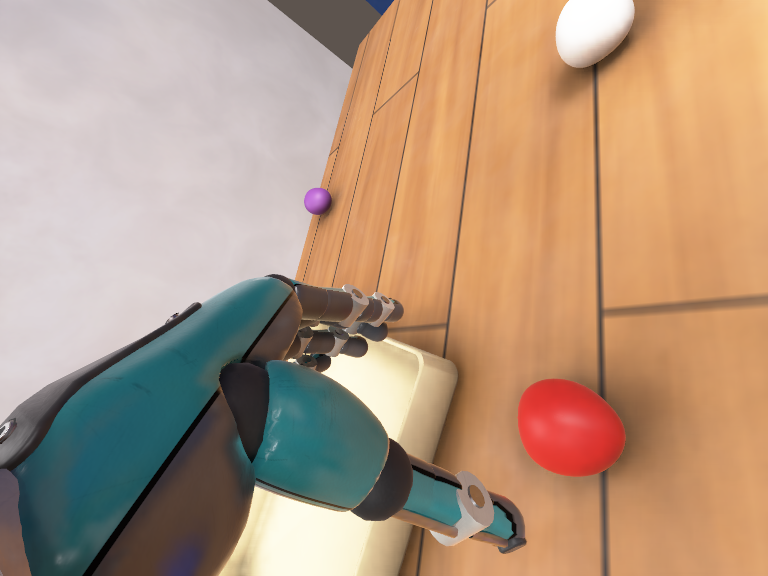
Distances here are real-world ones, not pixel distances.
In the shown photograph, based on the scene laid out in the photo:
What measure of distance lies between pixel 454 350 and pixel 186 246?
167.9cm

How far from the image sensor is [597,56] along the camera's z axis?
0.206 metres

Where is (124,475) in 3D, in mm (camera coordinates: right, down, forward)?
(-29, 21, 38)

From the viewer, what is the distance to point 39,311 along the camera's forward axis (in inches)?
49.85

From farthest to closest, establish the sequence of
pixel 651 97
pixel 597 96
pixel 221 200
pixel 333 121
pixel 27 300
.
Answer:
pixel 333 121 > pixel 221 200 > pixel 27 300 > pixel 597 96 > pixel 651 97

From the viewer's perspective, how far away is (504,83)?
287 mm

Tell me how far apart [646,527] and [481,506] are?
0.355 feet

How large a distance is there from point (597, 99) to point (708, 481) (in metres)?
0.205

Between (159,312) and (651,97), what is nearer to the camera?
(651,97)

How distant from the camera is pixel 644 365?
0.485 ft

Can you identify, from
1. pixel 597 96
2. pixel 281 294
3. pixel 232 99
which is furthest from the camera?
pixel 232 99

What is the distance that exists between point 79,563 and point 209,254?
181.2 centimetres

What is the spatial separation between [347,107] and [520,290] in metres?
0.547

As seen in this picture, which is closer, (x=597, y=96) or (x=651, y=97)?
(x=651, y=97)

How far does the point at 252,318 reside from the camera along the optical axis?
2.66 inches

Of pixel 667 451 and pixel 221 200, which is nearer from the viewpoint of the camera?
pixel 667 451

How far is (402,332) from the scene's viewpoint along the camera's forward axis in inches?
11.24

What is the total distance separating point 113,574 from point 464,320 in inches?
8.60

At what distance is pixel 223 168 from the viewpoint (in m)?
1.745

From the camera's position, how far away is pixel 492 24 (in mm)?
331

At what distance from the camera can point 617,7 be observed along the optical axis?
19.0cm

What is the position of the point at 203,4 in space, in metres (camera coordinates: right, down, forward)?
(-0.948, -1.489, 1.807)

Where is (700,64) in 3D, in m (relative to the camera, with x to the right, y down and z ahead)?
(0.156, -0.110, 0.170)
